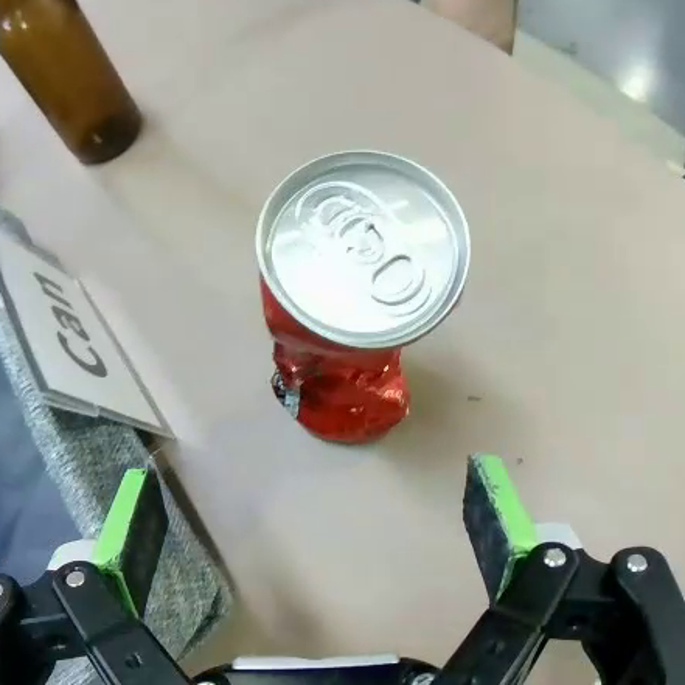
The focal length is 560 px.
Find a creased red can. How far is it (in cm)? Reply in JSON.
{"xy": [361, 233], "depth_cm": 13.4}
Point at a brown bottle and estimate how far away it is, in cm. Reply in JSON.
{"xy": [45, 39], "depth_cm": 26.0}
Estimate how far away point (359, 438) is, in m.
0.223
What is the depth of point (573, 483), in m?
0.202
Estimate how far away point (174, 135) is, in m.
0.343
